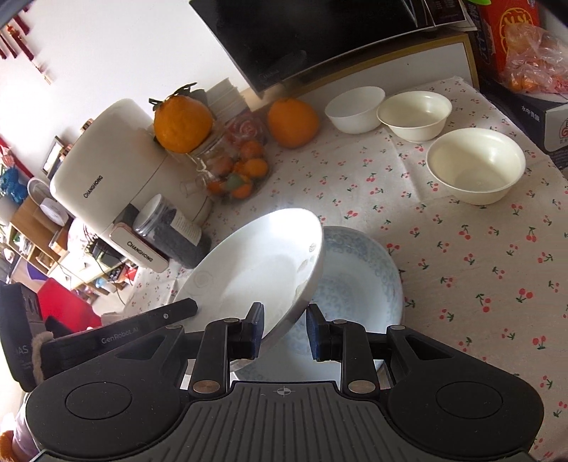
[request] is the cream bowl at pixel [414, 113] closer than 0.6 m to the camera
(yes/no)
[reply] Yes.
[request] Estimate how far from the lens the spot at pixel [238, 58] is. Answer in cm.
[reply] I'd estimate 37.9 cm.
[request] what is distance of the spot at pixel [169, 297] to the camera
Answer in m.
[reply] Close to 0.406 m.
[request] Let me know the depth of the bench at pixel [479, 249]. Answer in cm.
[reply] Approximately 20.1 cm.
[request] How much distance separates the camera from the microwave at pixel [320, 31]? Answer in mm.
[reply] 338 mm.
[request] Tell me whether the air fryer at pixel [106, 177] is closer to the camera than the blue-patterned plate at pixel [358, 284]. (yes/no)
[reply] No.
